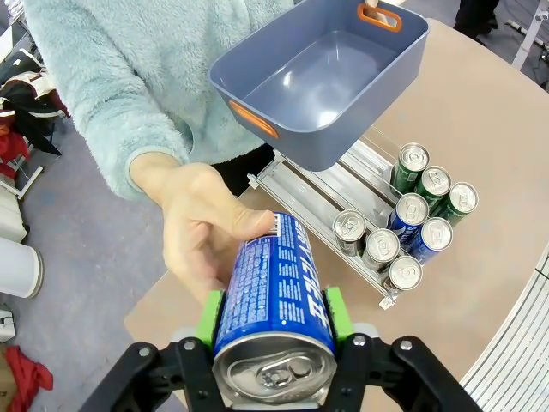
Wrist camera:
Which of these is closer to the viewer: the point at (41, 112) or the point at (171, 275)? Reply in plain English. Of the point at (41, 112) and the point at (171, 275), the lower depth value goes to the point at (171, 275).
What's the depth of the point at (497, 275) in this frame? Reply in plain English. The camera sees the point at (497, 275) at a depth of 494 mm.
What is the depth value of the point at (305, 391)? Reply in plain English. The depth of the point at (305, 391) is 103 mm.
